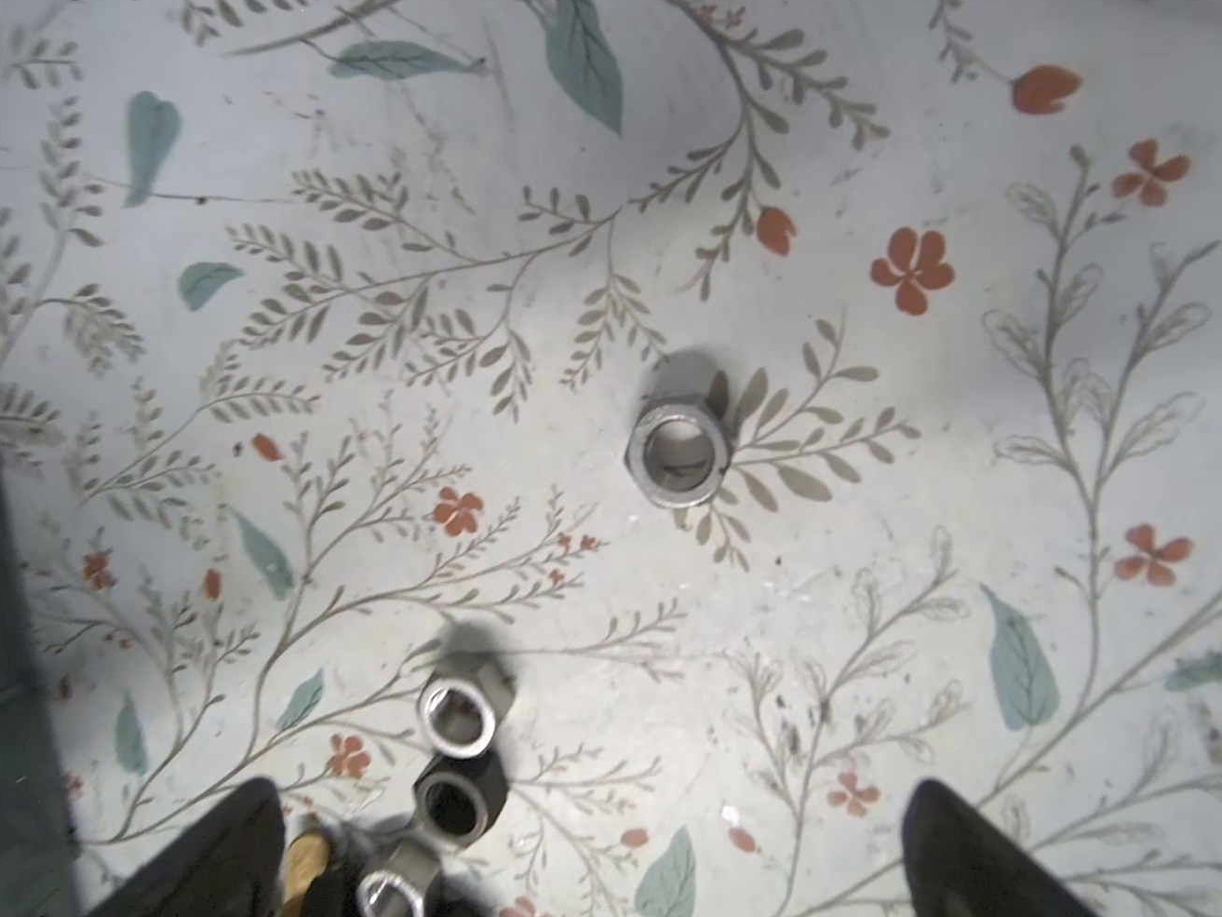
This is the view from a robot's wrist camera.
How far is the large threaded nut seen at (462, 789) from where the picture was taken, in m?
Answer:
0.179 metres
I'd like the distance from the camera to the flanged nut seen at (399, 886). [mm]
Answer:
192 millimetres
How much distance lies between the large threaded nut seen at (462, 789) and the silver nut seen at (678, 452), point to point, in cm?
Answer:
10.9 centimetres
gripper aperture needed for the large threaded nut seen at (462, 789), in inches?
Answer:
1.0 inches
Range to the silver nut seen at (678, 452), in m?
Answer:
0.160 metres
